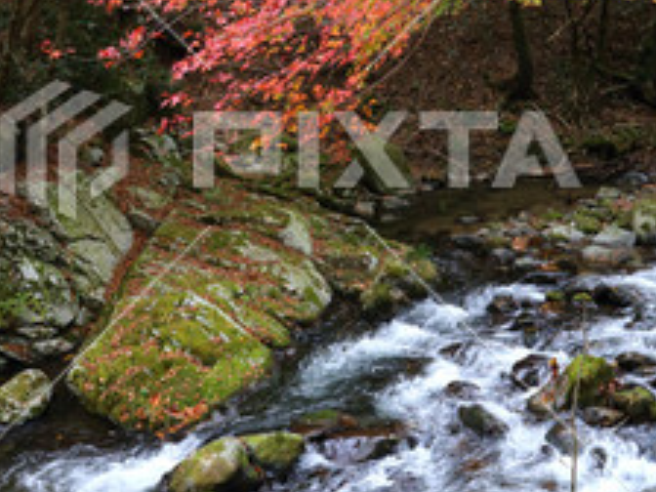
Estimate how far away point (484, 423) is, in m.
6.059
